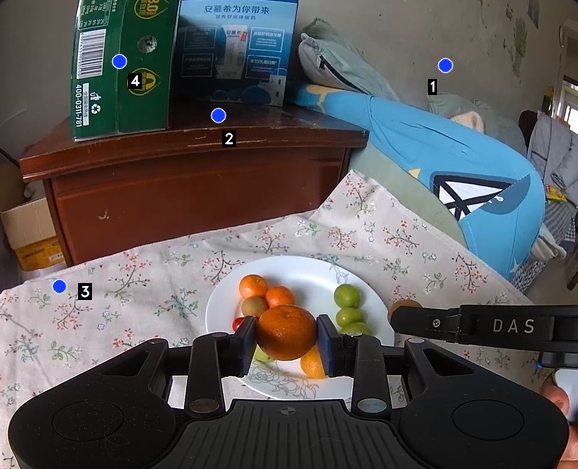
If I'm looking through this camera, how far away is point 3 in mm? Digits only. 277
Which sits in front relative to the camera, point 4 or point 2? point 4
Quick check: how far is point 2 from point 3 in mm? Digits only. 327
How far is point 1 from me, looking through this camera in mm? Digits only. 950
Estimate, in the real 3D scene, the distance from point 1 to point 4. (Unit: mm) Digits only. 1256
